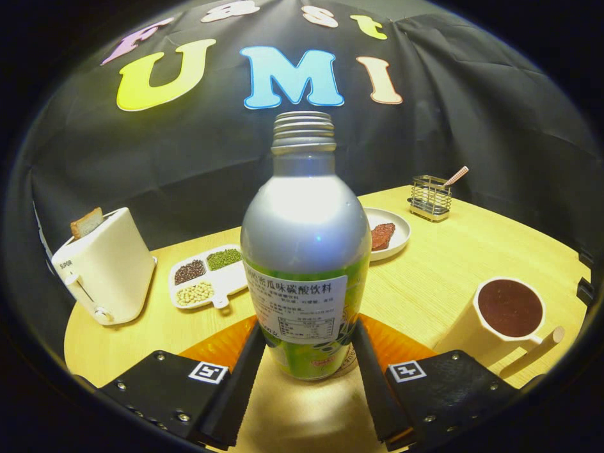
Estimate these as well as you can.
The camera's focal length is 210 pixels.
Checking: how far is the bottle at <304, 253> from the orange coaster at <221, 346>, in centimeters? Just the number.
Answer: 8.2
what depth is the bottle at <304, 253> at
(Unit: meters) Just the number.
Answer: 0.077
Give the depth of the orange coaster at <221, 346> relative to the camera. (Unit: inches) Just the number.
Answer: 3.7
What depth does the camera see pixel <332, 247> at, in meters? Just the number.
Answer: 0.078
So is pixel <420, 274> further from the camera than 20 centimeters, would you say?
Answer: Yes.
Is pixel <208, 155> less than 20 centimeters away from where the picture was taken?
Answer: No.
